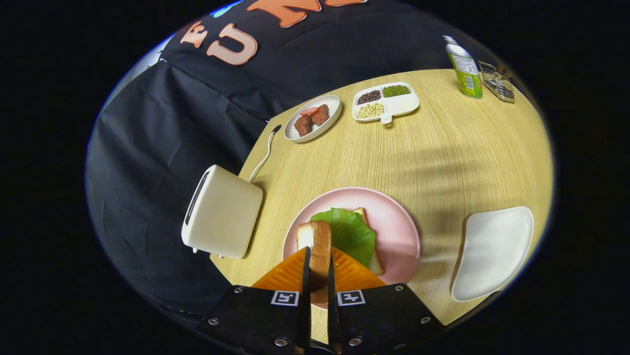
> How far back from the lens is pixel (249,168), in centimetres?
That's 58.0 centimetres.
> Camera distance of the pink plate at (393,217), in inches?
Approximately 7.3 inches.
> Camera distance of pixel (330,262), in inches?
About 4.5 inches.
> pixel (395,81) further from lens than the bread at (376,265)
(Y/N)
Y
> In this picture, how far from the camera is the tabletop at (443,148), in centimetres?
It's about 19.2 centimetres away.
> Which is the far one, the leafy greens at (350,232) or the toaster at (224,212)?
The toaster, I'd say.
